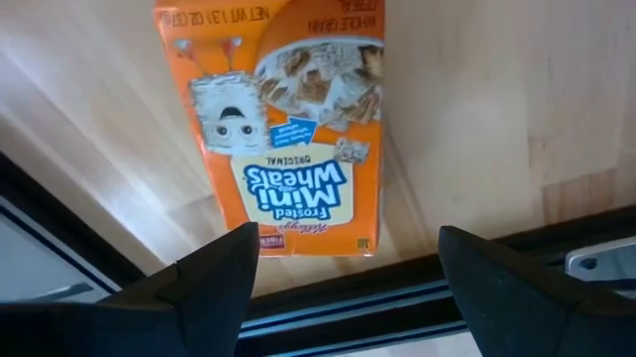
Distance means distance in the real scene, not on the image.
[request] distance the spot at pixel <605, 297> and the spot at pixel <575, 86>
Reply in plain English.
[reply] The spot at pixel <605, 297> and the spot at pixel <575, 86> are 13.9 centimetres apart.
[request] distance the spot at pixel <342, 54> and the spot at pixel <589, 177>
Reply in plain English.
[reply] The spot at pixel <342, 54> and the spot at pixel <589, 177> are 17.6 centimetres apart.
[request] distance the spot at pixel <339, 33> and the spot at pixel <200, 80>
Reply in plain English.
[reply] The spot at pixel <339, 33> and the spot at pixel <200, 80> are 5.4 centimetres apart.
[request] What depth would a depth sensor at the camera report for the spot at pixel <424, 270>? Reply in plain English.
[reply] The photo places the spot at pixel <424, 270> at a depth of 23.6 centimetres.
